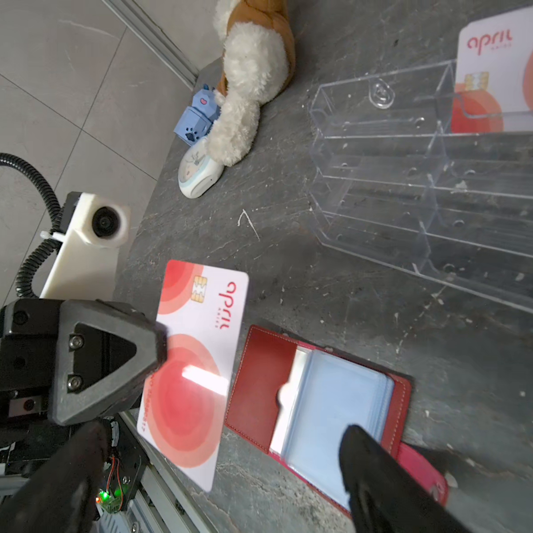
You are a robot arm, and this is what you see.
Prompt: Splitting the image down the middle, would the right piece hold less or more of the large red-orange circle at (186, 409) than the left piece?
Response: less

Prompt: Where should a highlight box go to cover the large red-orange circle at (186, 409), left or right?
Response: left

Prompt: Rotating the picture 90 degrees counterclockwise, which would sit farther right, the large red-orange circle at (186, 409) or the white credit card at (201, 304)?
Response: the large red-orange circle

